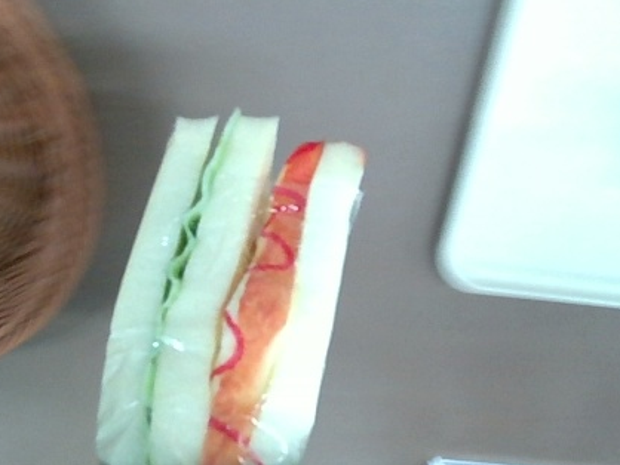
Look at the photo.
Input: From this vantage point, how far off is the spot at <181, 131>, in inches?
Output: ~5.8 inches.
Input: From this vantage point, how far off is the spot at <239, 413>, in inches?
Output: ~4.4 inches.
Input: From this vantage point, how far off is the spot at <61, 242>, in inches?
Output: ~13.4 inches.
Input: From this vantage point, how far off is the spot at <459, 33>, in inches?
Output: ~14.2 inches.
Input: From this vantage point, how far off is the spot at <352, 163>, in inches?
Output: ~5.5 inches.
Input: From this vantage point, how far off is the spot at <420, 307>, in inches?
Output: ~17.2 inches.
